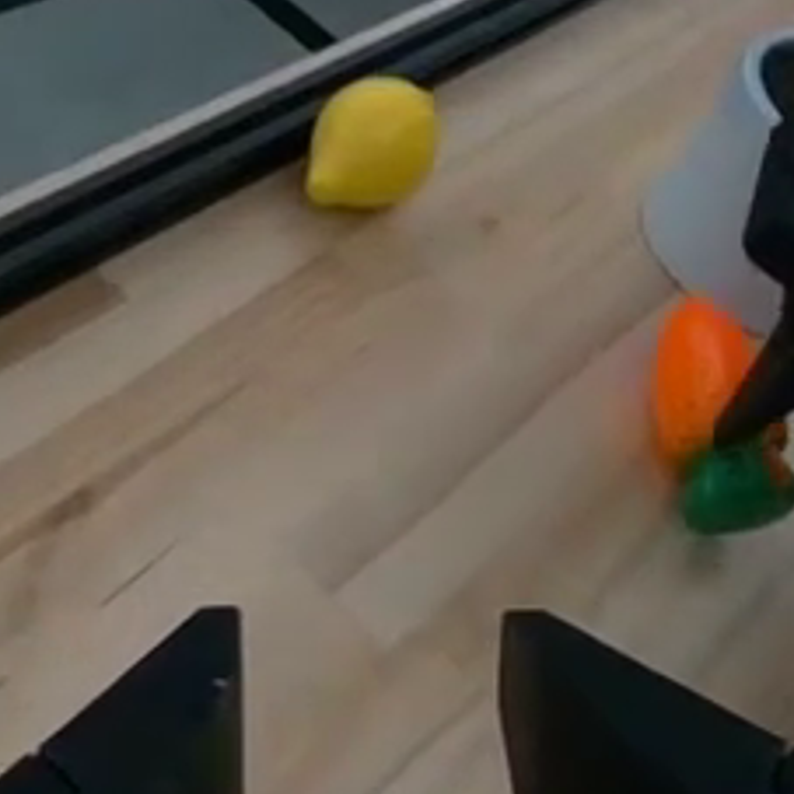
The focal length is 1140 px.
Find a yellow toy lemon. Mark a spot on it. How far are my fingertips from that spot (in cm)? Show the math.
Where the fingertips would meet: at (378, 674), depth ≈ 11.0 cm
Yellow toy lemon: at (372, 166), depth ≈ 39.8 cm
Forward = object depth − fingertip depth = 39.8 − 11.0 = 28.8 cm
Right of the fingertips ≈ 2.5 cm
Down from the fingertips ≈ -12.8 cm
Distance = √(forward² + right² + down²) = √(28.8² + 2.5² + (-12.8)²) = 31.6 cm
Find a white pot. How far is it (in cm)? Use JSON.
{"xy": [697, 197], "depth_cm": 42.7}
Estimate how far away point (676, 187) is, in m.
0.44
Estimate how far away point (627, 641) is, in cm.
34.2
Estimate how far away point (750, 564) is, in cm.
37.1
